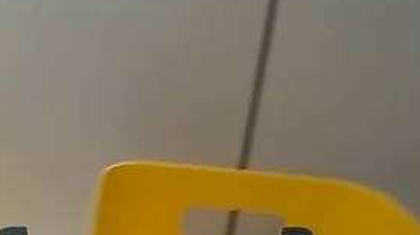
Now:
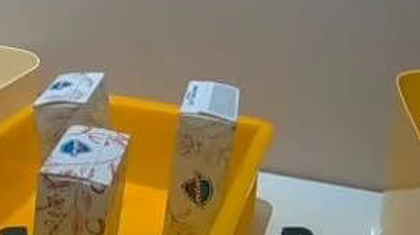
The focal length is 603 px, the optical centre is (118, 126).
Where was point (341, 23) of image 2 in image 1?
[65, 109]
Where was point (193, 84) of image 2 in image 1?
out of view
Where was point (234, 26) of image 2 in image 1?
out of view
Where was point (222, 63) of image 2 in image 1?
out of view
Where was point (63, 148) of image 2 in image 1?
out of view
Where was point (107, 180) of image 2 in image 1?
out of view
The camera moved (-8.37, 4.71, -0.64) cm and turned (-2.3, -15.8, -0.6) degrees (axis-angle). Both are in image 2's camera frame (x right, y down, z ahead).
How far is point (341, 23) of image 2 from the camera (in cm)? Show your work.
In image 1: (65, 109)
Lens distortion: small
Without the rotation = (65, 109) rotated by (2.3, 15.8, 0.6) degrees = (233, 84)
Disparity in x = 233 - 341 = -108 px
Pixels from centre = 233 - 118 = 115 px
Depth = (focal length × move right - pixels from centre × move ahead) / disparity = (603 × (-8.37) - 115 × (-0.64)) / (-108) = (-5047.11 - (-73.6)) / (-108) = -4973.51 / (-108) = 46.1 cm
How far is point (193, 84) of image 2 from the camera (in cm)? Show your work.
In image 1: out of view, so can't triangulate
Depth ≈ 40.2 cm
